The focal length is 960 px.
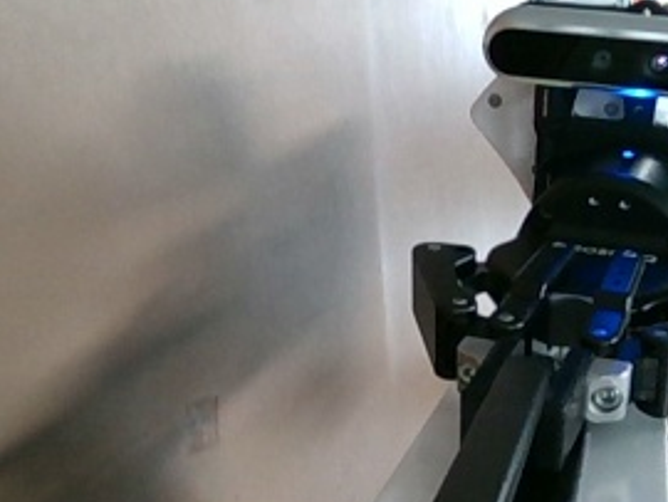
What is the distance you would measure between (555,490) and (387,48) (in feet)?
1.712

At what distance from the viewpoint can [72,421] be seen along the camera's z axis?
337 mm

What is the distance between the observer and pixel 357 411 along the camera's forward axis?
24.87 inches

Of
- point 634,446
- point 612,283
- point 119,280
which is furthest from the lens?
point 119,280

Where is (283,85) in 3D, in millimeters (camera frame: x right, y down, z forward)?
(-25, -87, 517)

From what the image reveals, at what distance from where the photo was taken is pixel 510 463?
7.23 inches

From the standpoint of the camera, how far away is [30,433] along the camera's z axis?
0.317 meters

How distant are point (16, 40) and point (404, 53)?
47.3 cm

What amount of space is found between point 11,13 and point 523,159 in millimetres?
171

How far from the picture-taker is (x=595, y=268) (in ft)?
0.938

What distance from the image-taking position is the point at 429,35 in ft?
2.747

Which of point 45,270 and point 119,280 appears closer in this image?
point 45,270

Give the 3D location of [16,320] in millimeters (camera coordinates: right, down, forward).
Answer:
(-96, 22, 310)

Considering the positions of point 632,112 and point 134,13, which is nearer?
point 632,112

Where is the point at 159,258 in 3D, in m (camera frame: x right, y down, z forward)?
(-0.067, 0.003, 0.394)

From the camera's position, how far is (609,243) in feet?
0.972

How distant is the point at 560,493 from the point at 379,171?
0.479 m

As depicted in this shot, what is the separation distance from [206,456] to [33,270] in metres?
0.143

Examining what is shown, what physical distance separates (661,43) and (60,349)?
0.219 metres

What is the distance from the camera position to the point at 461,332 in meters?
0.306

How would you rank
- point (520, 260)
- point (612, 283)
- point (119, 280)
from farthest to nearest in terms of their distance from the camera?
point (119, 280)
point (520, 260)
point (612, 283)

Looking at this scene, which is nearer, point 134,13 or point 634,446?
point 634,446

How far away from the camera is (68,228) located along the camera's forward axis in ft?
1.107
